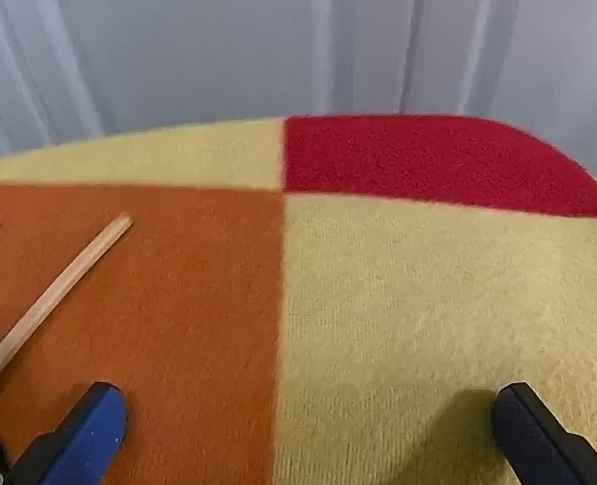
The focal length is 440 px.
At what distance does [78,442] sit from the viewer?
77mm

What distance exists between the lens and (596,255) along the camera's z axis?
120 millimetres

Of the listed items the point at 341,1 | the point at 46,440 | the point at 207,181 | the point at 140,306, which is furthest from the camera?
the point at 341,1

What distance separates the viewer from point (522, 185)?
13.7cm

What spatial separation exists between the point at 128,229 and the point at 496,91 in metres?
0.466

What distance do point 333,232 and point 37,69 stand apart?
0.495m

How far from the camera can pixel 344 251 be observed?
0.124 meters

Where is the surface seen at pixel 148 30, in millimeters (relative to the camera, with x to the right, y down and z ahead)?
(-158, -226, 405)

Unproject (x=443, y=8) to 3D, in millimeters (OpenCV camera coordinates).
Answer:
(144, -237, 376)

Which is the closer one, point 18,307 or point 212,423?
point 212,423

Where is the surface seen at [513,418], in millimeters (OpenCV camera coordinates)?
(49, 40, 85)

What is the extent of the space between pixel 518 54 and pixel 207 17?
1.100ft

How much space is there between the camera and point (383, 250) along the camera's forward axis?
0.124 meters

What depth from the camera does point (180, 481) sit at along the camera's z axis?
0.089m

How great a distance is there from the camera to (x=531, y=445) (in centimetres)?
7.7

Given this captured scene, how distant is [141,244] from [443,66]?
1.378 ft

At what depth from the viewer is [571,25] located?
0.365 meters

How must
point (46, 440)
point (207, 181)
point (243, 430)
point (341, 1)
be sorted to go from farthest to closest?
point (341, 1), point (207, 181), point (243, 430), point (46, 440)

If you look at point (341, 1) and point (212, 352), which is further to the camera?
point (341, 1)

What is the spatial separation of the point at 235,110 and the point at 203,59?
0.263 ft

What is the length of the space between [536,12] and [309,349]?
1.459 ft

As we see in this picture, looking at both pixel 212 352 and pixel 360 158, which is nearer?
pixel 212 352

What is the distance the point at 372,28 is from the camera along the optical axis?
405 mm
